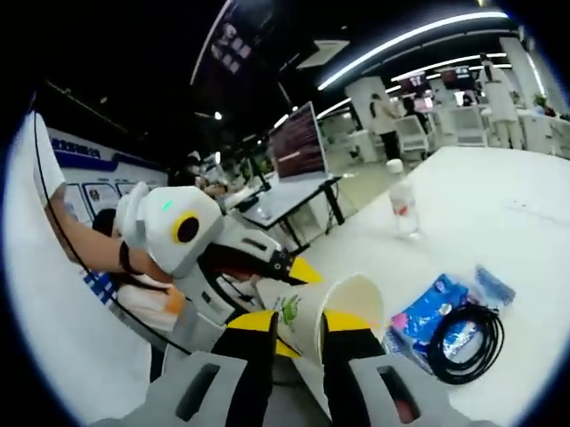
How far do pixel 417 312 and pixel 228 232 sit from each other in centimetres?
27.4

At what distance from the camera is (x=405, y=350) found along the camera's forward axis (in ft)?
0.552

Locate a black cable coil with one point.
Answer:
[463,342]

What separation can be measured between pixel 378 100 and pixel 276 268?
3.419 m

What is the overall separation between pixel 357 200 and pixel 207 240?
8.063ft

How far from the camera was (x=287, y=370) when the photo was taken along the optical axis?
238mm

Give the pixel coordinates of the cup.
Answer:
[352,302]

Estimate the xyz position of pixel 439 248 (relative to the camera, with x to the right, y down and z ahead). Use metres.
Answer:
(0.299, 0.052, 0.297)

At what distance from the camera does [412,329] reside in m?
0.189

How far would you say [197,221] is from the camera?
13.3 cm

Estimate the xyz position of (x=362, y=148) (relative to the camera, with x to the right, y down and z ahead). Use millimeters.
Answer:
(1407, -1528, 3448)

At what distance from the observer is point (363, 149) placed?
3429 mm

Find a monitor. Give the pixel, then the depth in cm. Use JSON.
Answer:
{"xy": [298, 142], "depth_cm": 60.8}

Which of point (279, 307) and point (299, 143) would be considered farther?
point (299, 143)

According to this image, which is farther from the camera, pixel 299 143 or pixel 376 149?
pixel 376 149

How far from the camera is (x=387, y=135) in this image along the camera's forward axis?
8.298 ft

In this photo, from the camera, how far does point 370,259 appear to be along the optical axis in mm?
388

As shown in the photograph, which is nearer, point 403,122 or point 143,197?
point 143,197

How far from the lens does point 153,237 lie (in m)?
0.111
